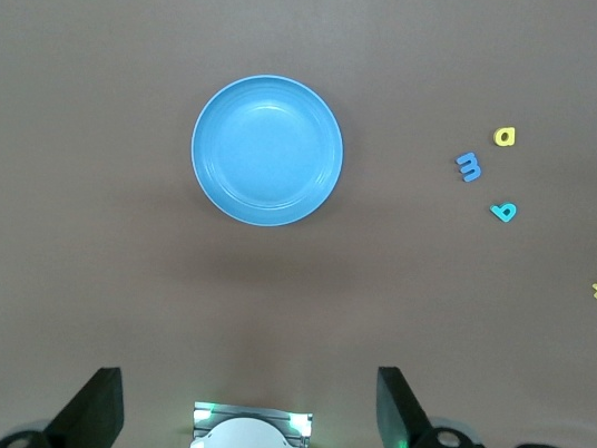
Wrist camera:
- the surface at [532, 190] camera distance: 0.61 m
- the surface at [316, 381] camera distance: 0.70 m
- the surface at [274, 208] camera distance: 0.60 m
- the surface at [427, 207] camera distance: 0.61 m
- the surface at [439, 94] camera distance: 0.57 m
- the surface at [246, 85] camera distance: 0.54 m
